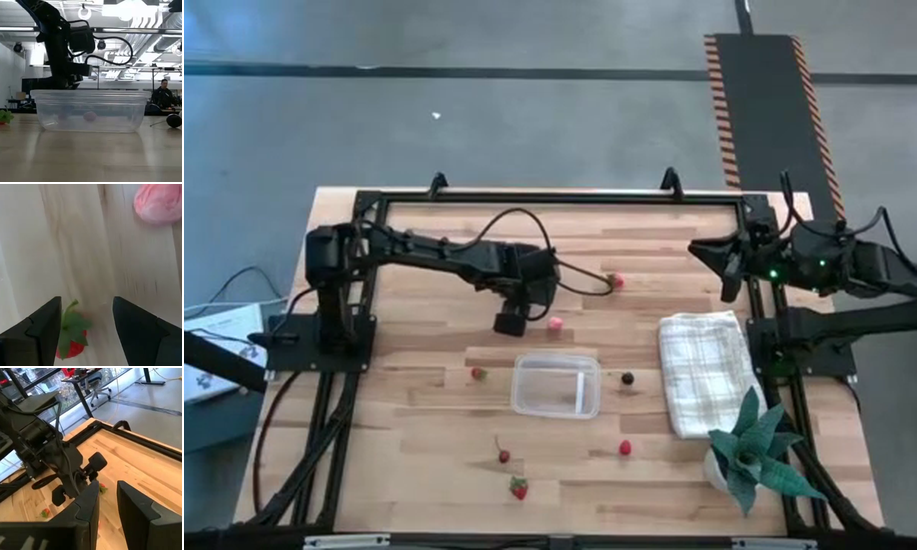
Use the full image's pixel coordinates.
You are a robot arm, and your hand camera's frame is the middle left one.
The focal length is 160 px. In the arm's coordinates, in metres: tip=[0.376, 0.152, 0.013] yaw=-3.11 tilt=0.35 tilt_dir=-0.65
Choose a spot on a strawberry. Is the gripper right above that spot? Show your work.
Strawberry: pixel (72, 335)
Going straight down, the gripper lands at: (96, 296)
Error right in the image ≈ -0.016 m
Error up in the image ≈ -0.030 m
Image right, in the arm's axes = (cos(yaw), sin(yaw)) = (cos(-3.11), sin(-3.11)) = (-1.000, -0.032)
Image up, in the arm's axes = (-sin(yaw), cos(yaw)) = (0.032, -1.000)
Move = error right · image right + error up · image up = -0.016 · (-1.000, -0.032) + (-0.030) · (0.032, -1.000) = (0.015, 0.031) m
Target = tip + move = (0.376, 0.152) + (0.015, 0.031) = (0.391, 0.183) m
Length of the move = √(0.015² + 0.031²) = 0.034 m
Lined up (within 0.02 m)? 0.034 ≥ 0.02, so no
